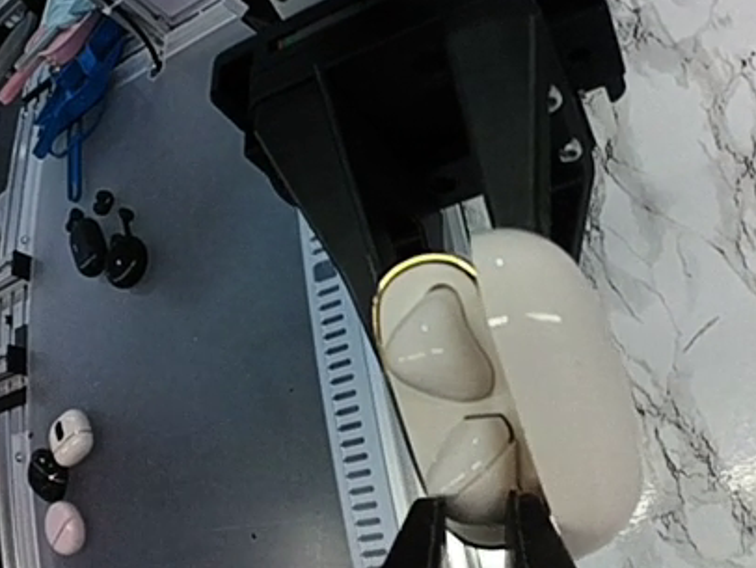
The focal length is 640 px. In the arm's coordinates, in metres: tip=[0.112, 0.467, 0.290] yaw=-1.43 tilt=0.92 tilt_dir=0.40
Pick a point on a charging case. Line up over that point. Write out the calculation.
Charging case: at (539, 421)
Where the gripper would land: (479, 524)
Offset right in the picture ≈ 0.013 m
Offset up in the picture ≈ 0.015 m
Picture right, in the arm's axes = (cos(yaw), sin(yaw)) = (cos(-1.43), sin(-1.43)) = (0.140, -0.990)
Picture up, in the arm's axes = (-sin(yaw), cos(yaw)) = (0.990, 0.140)
Move = offset right × picture right + offset up × picture up = 0.013 × (0.140, -0.990) + 0.015 × (0.990, 0.140) = (0.017, -0.011) m
Goal = tip + move = (0.112, 0.467) + (0.017, -0.011) = (0.129, 0.456) m
Length of the move = √(0.017² + (-0.011)²) = 0.02025 m
Lined up before the move (within 0.02 m)? 0.02025 ≥ 0.02, so no
